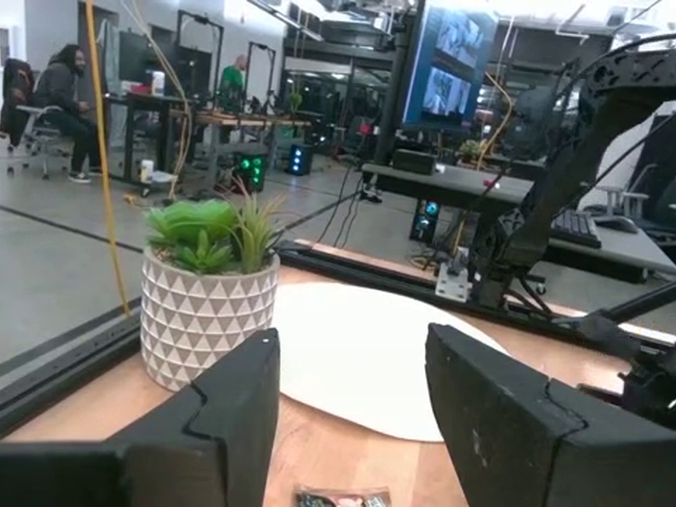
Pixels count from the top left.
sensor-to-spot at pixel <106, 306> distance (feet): 7
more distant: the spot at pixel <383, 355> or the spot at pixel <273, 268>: spot at pixel <383, 355>
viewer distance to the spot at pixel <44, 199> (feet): 11
